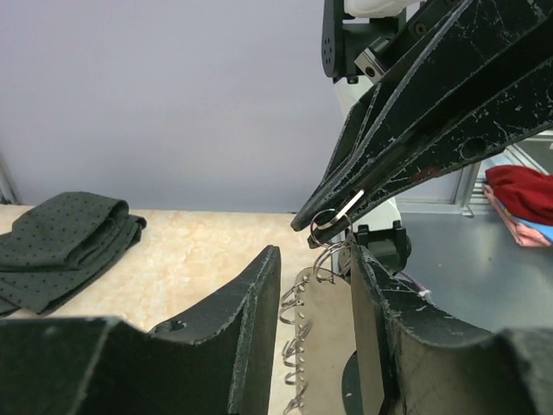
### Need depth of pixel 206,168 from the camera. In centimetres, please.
approx. 82.4 centimetres

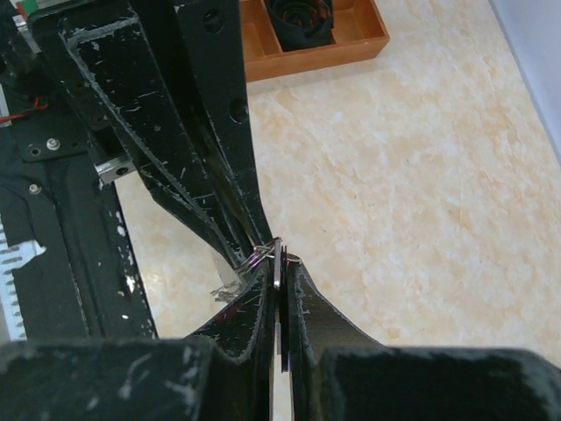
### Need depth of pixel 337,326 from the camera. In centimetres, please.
approx. 8.1 centimetres

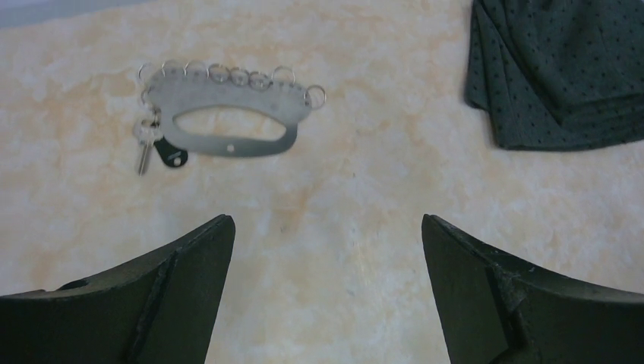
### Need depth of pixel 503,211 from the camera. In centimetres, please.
approx. 35.5 centimetres

